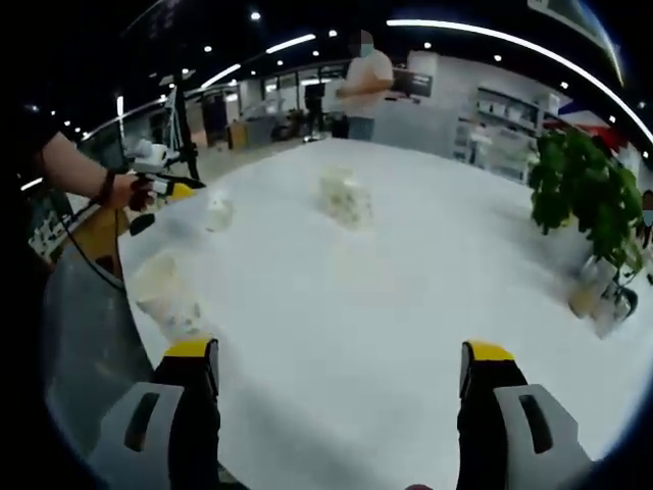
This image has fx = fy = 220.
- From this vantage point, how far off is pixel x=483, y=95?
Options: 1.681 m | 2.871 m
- 2.871 m
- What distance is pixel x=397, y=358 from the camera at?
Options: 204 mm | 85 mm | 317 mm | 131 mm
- 204 mm
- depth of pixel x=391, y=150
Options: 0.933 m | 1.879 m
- 0.933 m
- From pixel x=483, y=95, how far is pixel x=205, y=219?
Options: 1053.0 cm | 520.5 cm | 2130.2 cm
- 520.5 cm
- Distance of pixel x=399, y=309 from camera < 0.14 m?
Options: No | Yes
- No
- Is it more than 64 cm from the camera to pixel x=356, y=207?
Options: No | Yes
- No
